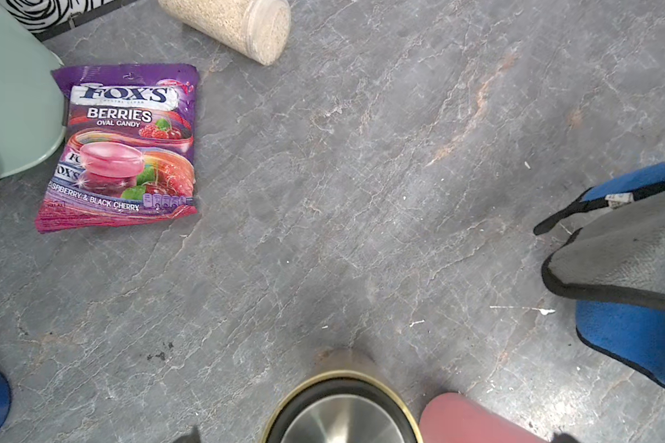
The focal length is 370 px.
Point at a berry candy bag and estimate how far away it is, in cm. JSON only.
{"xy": [124, 178], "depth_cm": 34.1}
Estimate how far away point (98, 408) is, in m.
0.337
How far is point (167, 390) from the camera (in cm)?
34.3
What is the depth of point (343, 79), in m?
0.419
